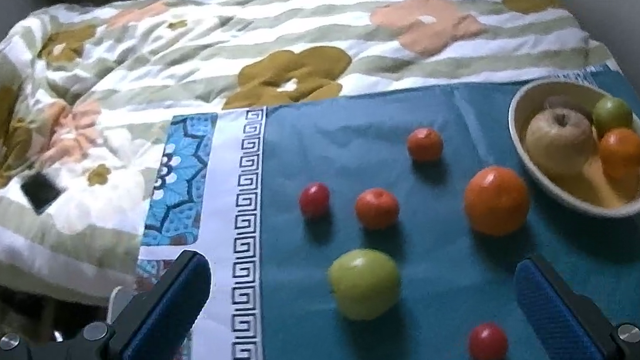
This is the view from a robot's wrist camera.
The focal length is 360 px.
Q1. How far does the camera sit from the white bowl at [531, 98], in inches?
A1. 15.5 in

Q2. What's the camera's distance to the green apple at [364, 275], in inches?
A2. 9.6 in

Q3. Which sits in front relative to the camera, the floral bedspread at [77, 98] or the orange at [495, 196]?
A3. The orange

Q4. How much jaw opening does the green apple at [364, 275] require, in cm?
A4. 5.0 cm

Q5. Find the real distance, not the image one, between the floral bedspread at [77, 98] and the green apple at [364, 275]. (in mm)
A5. 980 mm

